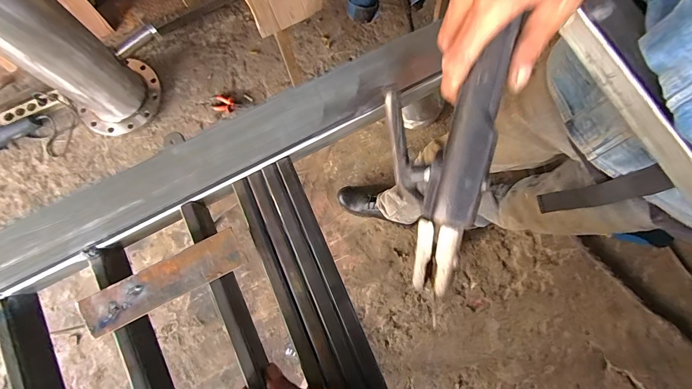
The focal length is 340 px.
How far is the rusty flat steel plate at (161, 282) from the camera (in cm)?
27.4
